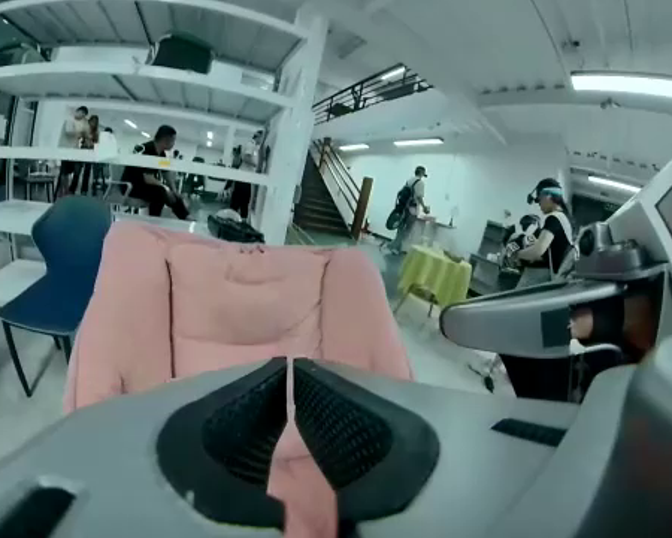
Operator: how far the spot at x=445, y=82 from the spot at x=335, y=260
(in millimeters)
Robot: About 2812 mm.
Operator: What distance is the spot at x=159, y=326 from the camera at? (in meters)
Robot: About 0.321 m.
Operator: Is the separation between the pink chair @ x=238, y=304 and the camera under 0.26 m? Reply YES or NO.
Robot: NO.
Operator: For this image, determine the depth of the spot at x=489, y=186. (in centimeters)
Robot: About 344.2 cm.
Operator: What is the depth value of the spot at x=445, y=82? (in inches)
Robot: About 79.5 in.
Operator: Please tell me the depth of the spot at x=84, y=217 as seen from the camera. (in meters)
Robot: About 0.554 m.
